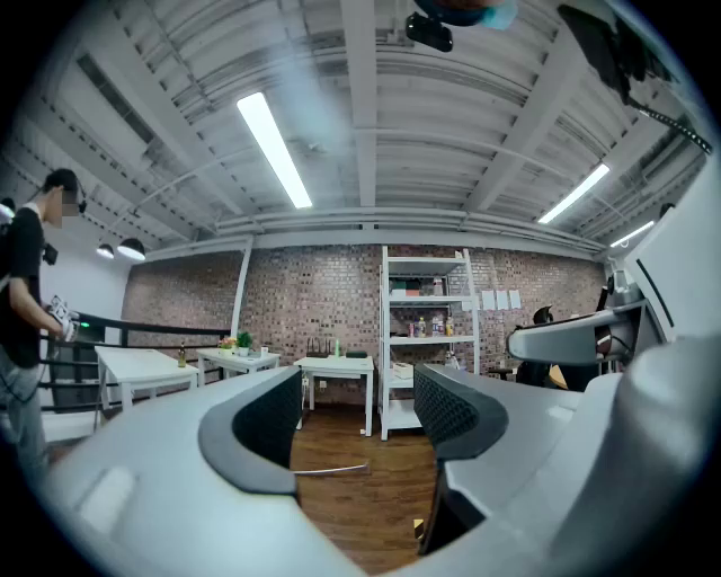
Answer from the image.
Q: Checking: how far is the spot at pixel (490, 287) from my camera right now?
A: Around 2.292 m
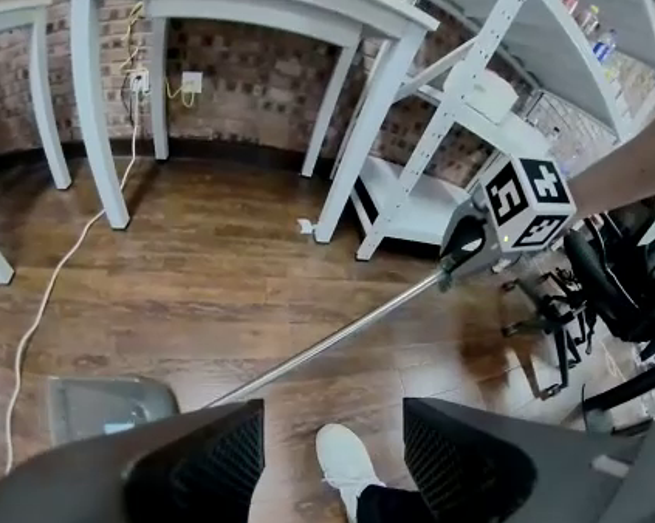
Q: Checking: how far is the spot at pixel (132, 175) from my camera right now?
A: Around 0.851 m
